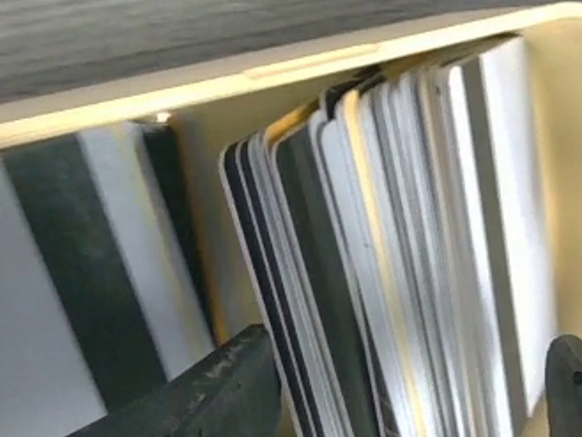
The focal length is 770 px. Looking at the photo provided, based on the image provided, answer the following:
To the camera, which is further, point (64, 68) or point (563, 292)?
point (563, 292)

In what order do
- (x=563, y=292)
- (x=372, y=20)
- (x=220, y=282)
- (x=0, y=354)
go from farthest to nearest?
(x=563, y=292) > (x=372, y=20) > (x=220, y=282) > (x=0, y=354)

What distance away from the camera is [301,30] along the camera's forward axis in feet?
0.552

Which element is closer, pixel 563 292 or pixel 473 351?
pixel 473 351

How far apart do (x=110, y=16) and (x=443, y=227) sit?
74mm

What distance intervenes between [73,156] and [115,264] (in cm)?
2.0

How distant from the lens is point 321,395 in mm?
149

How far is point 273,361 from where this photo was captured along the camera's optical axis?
0.461ft

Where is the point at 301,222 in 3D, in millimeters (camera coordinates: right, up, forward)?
(3, -1, 141)

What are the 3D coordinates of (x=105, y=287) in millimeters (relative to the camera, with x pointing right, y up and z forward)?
(-31, -12, 140)

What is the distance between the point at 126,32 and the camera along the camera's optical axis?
0.150 metres

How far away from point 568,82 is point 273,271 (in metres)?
0.089

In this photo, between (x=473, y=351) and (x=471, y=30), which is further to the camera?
(x=473, y=351)

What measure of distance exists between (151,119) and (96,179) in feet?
0.049

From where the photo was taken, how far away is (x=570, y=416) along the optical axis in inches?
4.48

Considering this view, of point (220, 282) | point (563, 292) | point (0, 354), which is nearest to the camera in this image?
point (0, 354)

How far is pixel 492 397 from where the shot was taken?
0.164 metres

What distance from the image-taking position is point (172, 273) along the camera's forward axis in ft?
0.479

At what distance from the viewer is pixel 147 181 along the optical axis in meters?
0.142

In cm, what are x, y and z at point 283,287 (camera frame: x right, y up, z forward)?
(-0.1, -1.3, 14.3)

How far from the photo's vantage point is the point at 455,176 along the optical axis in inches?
5.95

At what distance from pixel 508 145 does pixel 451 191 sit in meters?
0.019
